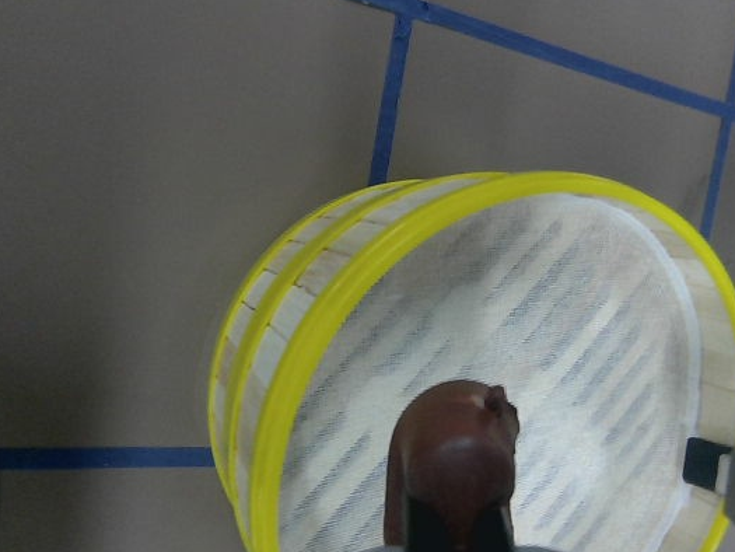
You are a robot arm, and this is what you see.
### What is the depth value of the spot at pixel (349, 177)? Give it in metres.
0.333 metres.

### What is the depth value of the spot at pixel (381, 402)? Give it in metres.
0.256 metres.

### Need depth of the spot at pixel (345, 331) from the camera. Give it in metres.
0.246 metres.

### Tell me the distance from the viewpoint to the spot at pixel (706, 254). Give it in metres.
0.261 metres.

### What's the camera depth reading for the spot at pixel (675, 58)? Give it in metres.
0.401 metres.

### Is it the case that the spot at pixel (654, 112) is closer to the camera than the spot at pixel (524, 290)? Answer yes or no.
No.

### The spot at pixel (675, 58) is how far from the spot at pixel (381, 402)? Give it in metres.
0.303 metres.

